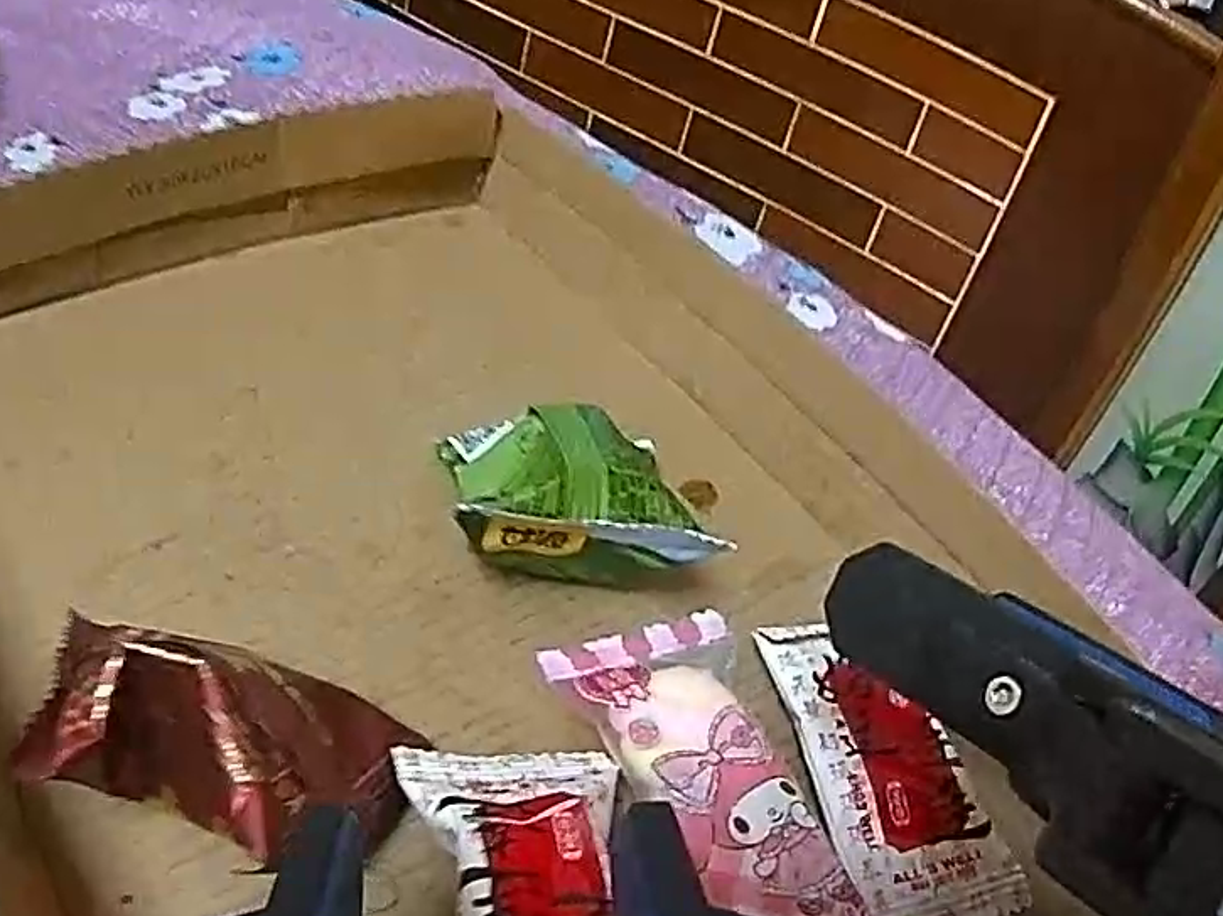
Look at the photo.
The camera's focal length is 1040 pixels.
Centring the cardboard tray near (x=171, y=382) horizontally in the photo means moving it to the right.
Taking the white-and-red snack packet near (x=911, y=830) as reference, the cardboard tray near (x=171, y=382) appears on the left side in the photo.
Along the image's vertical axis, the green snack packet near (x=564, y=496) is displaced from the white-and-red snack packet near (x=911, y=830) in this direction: up.
